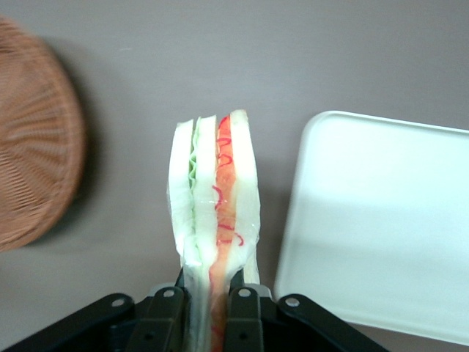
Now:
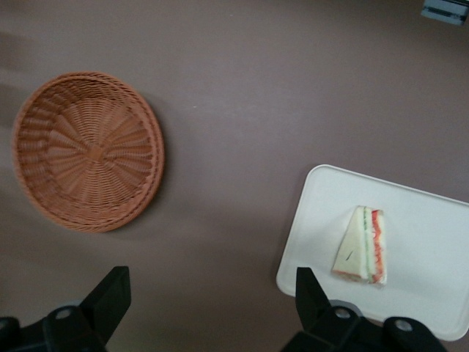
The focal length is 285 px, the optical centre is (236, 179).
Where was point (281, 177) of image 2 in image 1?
[266, 140]
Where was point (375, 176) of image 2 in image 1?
[414, 120]
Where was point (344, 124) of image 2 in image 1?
[355, 42]
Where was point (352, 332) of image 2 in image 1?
on the gripper
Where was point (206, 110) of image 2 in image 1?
[140, 51]
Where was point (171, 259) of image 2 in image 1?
[123, 275]
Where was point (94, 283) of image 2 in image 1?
[27, 317]
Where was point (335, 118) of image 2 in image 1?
[340, 34]
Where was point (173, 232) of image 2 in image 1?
[120, 237]
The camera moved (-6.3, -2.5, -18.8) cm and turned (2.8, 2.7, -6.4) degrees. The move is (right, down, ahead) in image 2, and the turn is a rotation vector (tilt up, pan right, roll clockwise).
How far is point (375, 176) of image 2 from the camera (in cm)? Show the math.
Same point in image 1: (414, 120)
Lens distortion: small
Corrected for the turn = (414, 120) rotated by (-2.8, -2.7, 6.4) degrees = (399, 154)
Disparity in x = 399 - 375 = 24 px
Pixels from centre = 399 - 236 = 163 px
Depth = (focal length * move right - pixels from centre * move ahead) / disparity = (285 * (-6.3) - 163 * (-18.8)) / 24 = (-1795.5 - (-3064.4)) / 24 = 1268.9 / 24 = 52.9 cm
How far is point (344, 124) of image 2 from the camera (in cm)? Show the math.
Same point in image 1: (355, 42)
Lens distortion: small
Corrected for the turn = (355, 42) rotated by (-2.8, -2.7, 6.4) degrees = (350, 74)
Disparity in y = 74 - 124 = -50 px
Pixels from centre = 74 - 179 = -105 px
Depth = (focal length * move down - pixels from centre * move ahead) / disparity = (285 * (-2.5) - (-105) * (-18.8)) / (-50) = (-712.5 - 1974) / (-50) = -2686.5 / (-50) = 53.7 cm
